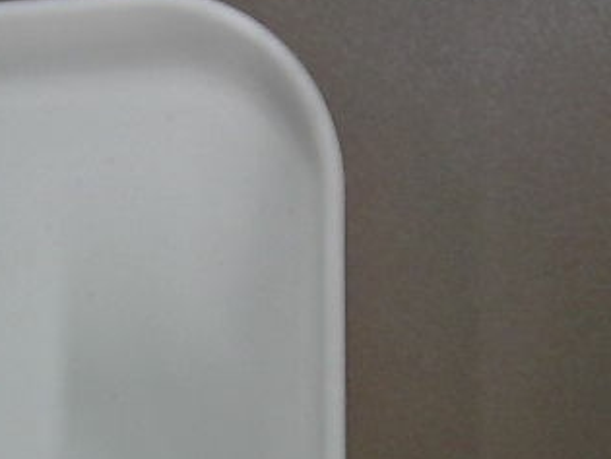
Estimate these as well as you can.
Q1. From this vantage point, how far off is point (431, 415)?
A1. approximately 15.6 centimetres

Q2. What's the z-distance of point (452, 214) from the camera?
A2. approximately 15.6 centimetres

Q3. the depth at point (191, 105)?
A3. approximately 16.7 centimetres

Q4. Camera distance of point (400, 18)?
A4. approximately 16.0 centimetres

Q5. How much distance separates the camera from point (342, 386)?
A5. approximately 15.7 centimetres

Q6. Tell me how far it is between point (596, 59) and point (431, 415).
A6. approximately 6.6 centimetres

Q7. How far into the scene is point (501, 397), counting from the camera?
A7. approximately 15.3 centimetres

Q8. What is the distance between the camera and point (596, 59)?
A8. approximately 15.3 centimetres

